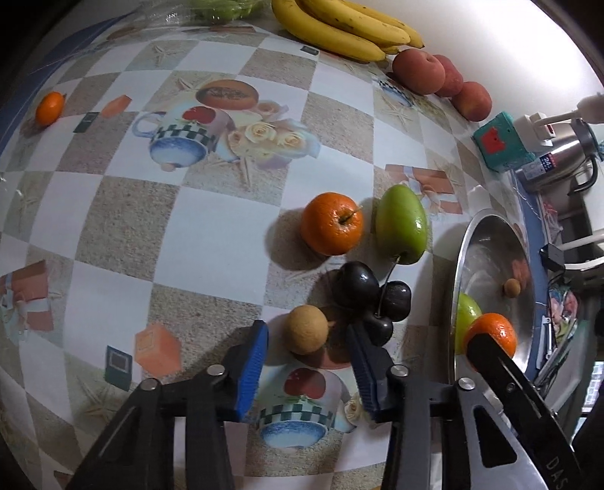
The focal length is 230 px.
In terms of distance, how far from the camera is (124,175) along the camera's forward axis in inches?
4.42

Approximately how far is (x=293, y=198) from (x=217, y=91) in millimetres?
119

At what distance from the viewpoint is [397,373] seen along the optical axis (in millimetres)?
73

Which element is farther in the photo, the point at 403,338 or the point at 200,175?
the point at 403,338

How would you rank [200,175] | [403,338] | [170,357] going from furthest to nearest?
[403,338]
[200,175]
[170,357]

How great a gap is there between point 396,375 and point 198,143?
174 mm

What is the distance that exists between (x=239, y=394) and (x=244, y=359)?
0.055 feet

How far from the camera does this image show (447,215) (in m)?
0.195

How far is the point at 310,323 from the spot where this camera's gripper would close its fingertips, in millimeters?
17

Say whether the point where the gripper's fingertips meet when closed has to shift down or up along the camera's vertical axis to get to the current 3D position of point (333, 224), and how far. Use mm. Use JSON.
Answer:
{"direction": "up", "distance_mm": 56}

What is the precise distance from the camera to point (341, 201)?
0.124 m

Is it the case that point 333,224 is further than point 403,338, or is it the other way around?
point 403,338

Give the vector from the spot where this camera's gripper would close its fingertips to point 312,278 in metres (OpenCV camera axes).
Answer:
(0.005, -0.027, 0.012)

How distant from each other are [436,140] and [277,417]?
12.23 inches

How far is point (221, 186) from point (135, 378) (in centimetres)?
13.0

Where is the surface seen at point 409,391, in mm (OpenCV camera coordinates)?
(34, 42, 64)

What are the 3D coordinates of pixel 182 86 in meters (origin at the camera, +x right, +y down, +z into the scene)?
(-0.105, -0.152, 0.132)

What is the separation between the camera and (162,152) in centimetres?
12.3

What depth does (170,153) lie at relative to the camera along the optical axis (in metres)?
0.125

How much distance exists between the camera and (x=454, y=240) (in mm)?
192

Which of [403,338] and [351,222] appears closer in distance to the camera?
[351,222]

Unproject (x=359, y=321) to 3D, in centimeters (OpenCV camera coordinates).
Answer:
(3.2, 3.3, 13.0)

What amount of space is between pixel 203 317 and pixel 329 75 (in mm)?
247

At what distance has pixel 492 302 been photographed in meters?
0.206

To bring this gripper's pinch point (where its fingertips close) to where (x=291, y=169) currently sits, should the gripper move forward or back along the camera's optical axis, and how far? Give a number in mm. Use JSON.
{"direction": "forward", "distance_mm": 19}

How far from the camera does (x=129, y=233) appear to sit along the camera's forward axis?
0.110 m

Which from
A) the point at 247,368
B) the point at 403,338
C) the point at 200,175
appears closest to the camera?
the point at 247,368
